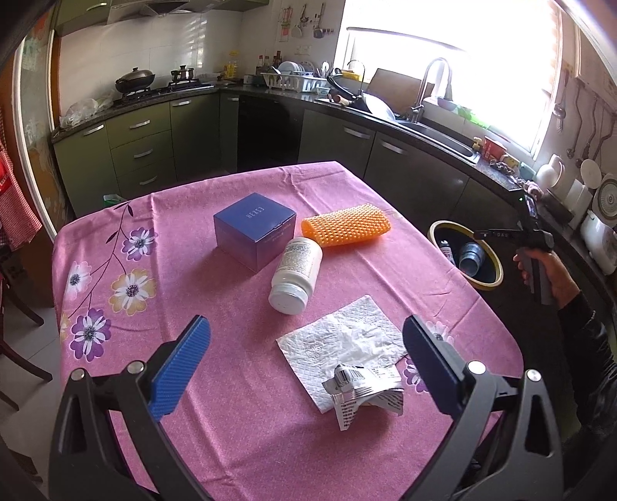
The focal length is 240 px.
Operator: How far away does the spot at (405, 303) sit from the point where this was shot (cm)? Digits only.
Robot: 28.8
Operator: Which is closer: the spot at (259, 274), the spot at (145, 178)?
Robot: spot at (259, 274)
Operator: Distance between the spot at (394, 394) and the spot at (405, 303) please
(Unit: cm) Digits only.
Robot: 14.2
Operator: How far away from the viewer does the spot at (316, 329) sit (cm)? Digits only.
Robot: 24.4
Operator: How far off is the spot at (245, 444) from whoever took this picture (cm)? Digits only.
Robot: 15.1
